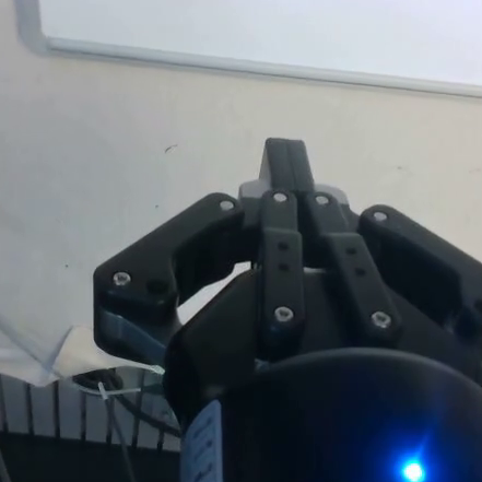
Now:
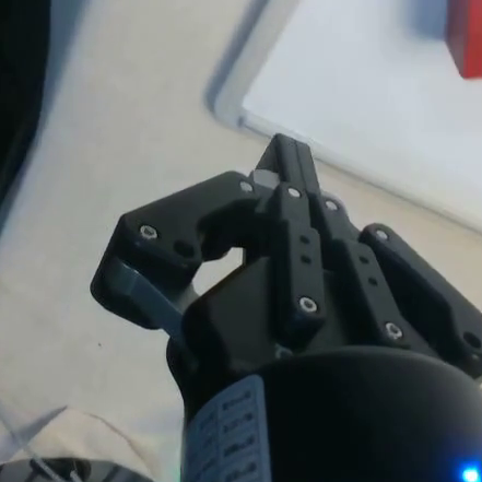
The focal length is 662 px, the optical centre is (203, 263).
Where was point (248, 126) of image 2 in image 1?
[55, 48]
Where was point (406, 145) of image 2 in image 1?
[178, 22]
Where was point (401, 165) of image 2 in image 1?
[185, 39]
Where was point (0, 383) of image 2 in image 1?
[15, 318]
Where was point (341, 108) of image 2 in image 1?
[113, 9]
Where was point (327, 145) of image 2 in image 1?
[121, 43]
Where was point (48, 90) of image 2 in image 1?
out of view
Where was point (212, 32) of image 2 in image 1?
out of view
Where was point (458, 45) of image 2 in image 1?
out of view
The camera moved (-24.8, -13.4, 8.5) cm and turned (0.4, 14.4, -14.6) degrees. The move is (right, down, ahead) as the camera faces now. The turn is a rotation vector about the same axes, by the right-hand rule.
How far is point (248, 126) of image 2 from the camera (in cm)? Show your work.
In image 1: (55, 48)
Lens distortion: small
Corrected for the turn = (55, 48) rotated by (-0.4, -14.4, 14.6) degrees = (-65, -19)
Disparity in x = -65 - 248 = -313 px
Pixels from centre = -65 - 203 = -268 px
Depth = (focal length * move right - pixels from centre * move ahead) / disparity = (662 * (-24.8) - (-268) * 8.5) / (-313) = (-16417.6 - (-2278)) / (-313) = -14139.6 / (-313) = 45.2 cm
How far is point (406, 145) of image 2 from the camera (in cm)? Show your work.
In image 1: (178, 22)
Lens distortion: small
Corrected for the turn = (178, 22) rotated by (-0.4, -14.4, 14.6) degrees = (73, 0)
Disparity in x = 73 - 406 = -333 px
Pixels from centre = 73 - 203 = -130 px
Depth = (focal length * move right - pixels from centre * move ahead) / disparity = (662 * (-24.8) - (-130) * 8.5) / (-333) = (-16417.6 - (-1105)) / (-333) = -15312.6 / (-333) = 46.0 cm
